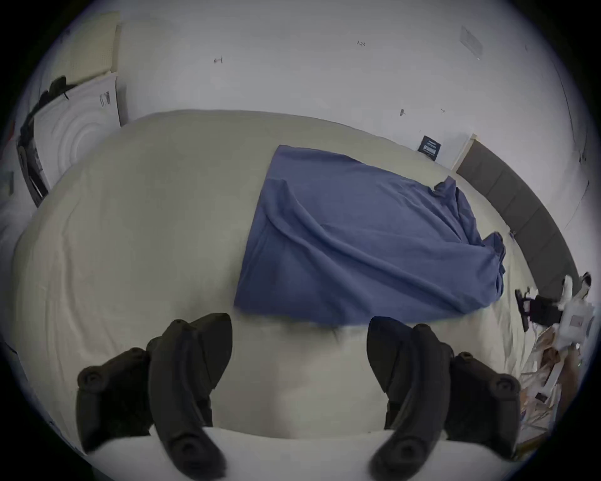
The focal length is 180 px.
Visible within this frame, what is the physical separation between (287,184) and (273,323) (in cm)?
19.3

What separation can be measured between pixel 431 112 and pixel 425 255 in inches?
41.50

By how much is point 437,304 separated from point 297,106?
0.924 metres

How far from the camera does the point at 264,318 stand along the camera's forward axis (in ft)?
0.464

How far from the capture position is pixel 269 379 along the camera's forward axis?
0.110 meters

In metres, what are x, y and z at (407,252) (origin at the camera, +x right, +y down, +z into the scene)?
(0.151, 0.017, 0.221)

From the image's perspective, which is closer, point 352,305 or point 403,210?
point 352,305

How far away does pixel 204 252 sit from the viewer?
167 mm

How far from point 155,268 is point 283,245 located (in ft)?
0.467

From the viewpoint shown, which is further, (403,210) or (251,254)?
(403,210)

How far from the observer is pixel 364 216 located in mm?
247

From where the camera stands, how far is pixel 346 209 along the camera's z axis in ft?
0.814

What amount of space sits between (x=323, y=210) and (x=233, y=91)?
84.9 cm

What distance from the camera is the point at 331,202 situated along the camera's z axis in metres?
0.251

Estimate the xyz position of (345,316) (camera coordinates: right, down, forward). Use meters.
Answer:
(0.042, 0.072, 0.155)

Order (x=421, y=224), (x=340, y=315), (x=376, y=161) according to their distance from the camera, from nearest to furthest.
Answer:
(x=340, y=315), (x=421, y=224), (x=376, y=161)

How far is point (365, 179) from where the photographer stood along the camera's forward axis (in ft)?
1.035

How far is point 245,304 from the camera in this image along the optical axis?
145 millimetres

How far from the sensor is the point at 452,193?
1.154 ft

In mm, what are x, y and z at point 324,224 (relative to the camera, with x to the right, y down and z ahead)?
(30, -21, 219)

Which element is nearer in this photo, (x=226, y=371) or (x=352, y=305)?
(x=226, y=371)

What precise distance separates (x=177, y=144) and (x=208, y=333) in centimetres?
44.4

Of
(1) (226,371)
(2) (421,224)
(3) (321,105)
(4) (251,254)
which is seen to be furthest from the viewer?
(3) (321,105)
